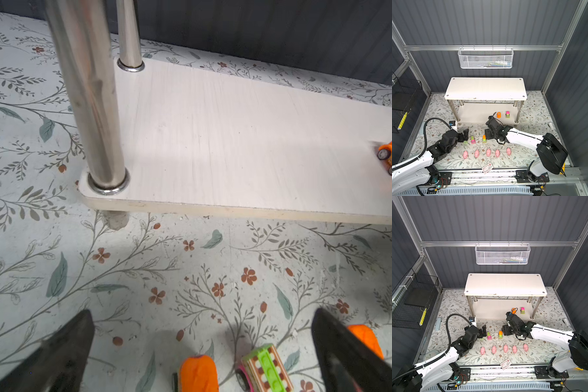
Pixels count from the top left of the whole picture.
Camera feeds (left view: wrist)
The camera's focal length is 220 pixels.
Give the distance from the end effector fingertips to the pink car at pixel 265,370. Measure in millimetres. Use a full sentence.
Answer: Measured from the fingertips, the pink car at pixel 265,370 is 102 millimetres away.
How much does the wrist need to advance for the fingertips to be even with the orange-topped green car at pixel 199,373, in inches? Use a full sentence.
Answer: Along the gripper's pointing direction, the orange-topped green car at pixel 199,373 lies ahead of the fingertips by 0.8 inches.
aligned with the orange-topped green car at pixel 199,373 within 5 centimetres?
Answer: no
